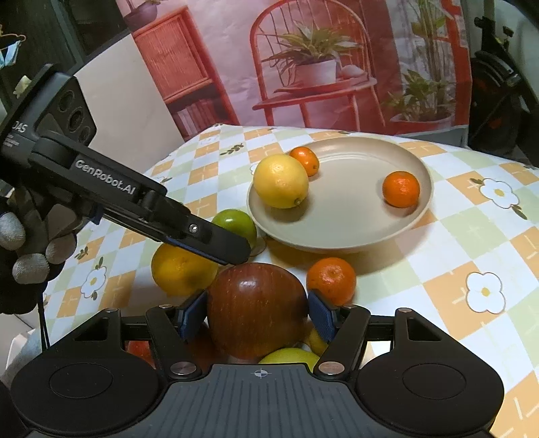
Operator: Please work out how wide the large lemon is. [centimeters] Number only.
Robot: 5.4
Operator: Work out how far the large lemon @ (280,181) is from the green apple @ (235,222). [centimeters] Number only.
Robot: 5.9
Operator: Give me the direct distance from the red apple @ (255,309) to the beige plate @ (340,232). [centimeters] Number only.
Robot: 13.2
